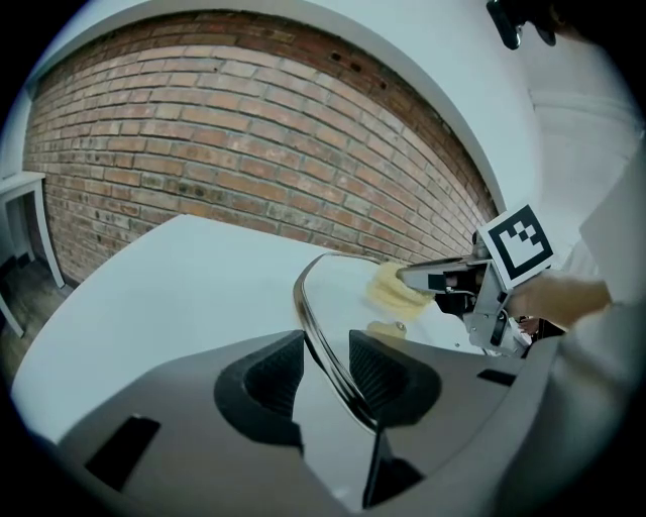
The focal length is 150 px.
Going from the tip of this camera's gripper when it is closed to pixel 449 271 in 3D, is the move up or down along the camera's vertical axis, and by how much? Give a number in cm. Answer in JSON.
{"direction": "up", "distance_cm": 3.6}

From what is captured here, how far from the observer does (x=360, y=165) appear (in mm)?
479

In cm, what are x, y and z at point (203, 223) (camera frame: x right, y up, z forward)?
(-29.0, 7.8, 30.3)

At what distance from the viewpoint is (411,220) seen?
647mm

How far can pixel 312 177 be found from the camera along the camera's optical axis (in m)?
0.462

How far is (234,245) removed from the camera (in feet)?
0.923

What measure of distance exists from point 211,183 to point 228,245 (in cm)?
28.3

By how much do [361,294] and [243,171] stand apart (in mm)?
476

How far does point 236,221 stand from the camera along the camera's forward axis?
0.459 metres

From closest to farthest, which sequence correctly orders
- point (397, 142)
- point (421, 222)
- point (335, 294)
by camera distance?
point (335, 294)
point (397, 142)
point (421, 222)

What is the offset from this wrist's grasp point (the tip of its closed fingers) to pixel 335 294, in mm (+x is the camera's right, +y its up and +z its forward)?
(12, -17, 164)

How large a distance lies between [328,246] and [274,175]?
1.061 ft

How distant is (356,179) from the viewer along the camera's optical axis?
50.0 cm

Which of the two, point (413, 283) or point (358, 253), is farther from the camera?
point (358, 253)

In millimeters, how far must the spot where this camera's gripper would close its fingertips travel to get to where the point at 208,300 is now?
154

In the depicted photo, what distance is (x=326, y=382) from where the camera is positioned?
12.7cm

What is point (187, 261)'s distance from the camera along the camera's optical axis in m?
0.186

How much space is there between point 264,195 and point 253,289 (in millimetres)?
354

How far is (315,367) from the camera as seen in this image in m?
0.143

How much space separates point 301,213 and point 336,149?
0.799 feet

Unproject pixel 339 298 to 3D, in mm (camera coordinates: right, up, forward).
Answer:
(27, -77, 269)

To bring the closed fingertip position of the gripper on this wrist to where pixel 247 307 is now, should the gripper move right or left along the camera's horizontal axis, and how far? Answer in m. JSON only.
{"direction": "left", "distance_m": 0.104}

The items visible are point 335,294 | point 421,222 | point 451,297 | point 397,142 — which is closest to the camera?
point 451,297

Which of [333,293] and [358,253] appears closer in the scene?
[333,293]

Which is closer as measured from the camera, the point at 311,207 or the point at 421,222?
the point at 311,207

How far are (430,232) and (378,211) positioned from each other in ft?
1.256

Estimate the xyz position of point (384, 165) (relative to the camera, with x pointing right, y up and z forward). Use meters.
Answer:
(0.220, 0.340, 0.497)
